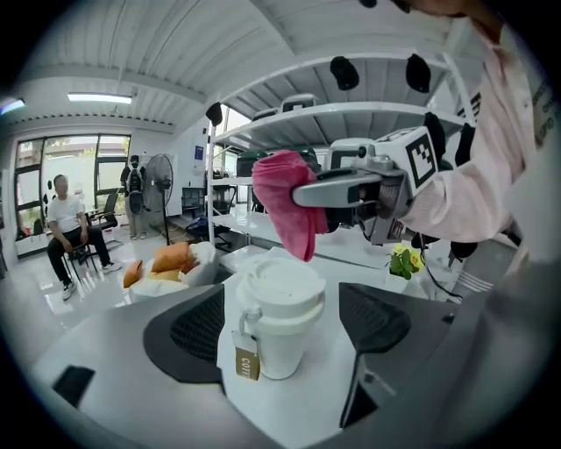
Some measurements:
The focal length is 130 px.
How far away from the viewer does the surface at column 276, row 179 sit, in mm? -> 143
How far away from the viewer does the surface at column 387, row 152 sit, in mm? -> 129
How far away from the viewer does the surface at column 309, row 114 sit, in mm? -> 639
